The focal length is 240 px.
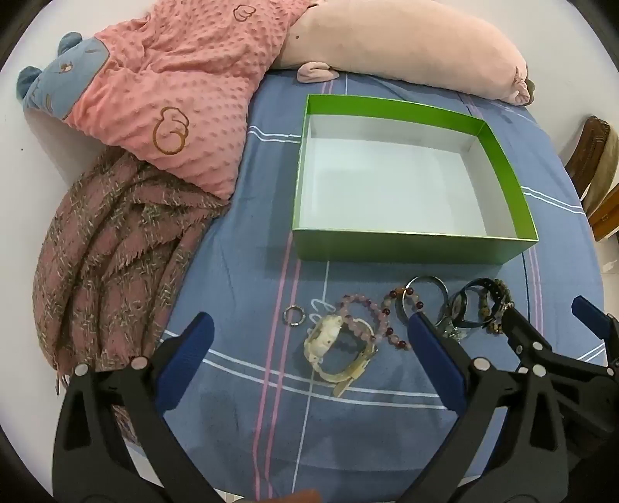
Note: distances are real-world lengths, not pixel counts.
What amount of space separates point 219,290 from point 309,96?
0.882 feet

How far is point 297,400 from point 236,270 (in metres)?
0.155

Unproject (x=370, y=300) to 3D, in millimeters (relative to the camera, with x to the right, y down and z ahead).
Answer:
(62, 55, 234)

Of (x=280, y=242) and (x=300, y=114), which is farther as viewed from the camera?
(x=300, y=114)

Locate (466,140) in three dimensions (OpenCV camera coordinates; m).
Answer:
(0.253, -0.172, 0.295)

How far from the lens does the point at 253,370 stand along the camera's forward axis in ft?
0.705

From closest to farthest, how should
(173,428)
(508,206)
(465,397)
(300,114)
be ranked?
1. (465,397)
2. (173,428)
3. (508,206)
4. (300,114)

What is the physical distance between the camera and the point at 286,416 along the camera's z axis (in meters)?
0.194

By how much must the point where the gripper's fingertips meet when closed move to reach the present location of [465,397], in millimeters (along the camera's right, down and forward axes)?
(52, 15, -76)

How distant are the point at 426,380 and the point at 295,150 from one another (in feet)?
1.111

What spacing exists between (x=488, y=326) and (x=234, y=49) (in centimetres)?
55.7

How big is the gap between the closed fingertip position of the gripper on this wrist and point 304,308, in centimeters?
11.3

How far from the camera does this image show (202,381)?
20.9cm

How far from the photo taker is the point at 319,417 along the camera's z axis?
7.59 inches

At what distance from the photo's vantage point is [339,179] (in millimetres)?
300

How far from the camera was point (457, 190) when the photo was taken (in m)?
0.288

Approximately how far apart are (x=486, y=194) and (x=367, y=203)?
0.192 meters

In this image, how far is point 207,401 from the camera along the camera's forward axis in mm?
200

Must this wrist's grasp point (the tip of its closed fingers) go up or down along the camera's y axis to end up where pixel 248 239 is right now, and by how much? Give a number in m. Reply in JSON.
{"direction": "up", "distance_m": 0.043}

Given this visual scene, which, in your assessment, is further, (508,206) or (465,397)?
(508,206)

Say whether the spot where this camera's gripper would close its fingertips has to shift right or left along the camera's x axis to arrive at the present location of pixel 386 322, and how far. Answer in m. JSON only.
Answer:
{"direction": "right", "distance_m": 0.077}

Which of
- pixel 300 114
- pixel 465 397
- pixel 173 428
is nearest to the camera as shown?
pixel 465 397

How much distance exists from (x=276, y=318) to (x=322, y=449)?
5.99 inches

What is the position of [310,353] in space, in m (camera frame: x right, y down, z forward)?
(0.001, 0.091, 0.191)

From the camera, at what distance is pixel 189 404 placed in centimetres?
19.7

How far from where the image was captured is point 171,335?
0.231 meters

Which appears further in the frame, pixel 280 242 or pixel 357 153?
pixel 357 153
